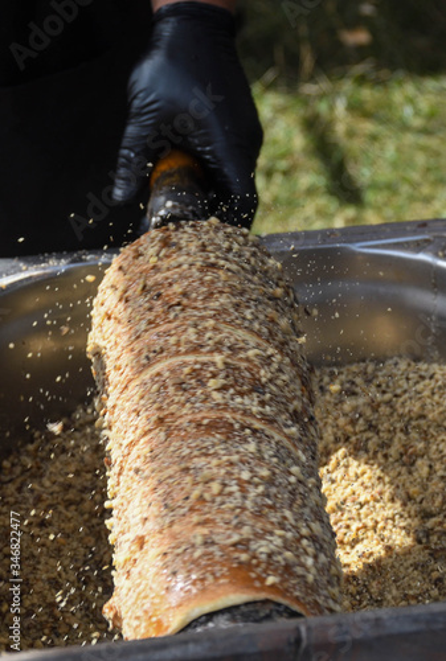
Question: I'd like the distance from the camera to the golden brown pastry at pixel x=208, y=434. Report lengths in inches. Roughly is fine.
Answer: around 24 inches

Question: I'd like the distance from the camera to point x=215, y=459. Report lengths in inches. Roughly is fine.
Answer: around 23 inches

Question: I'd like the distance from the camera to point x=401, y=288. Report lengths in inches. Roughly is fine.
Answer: around 32 inches

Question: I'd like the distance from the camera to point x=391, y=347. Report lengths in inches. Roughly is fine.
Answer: around 32 inches

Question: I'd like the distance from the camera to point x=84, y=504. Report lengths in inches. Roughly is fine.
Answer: around 30 inches

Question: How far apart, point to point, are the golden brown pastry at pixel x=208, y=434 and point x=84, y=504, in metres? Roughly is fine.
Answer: around 0.19 metres

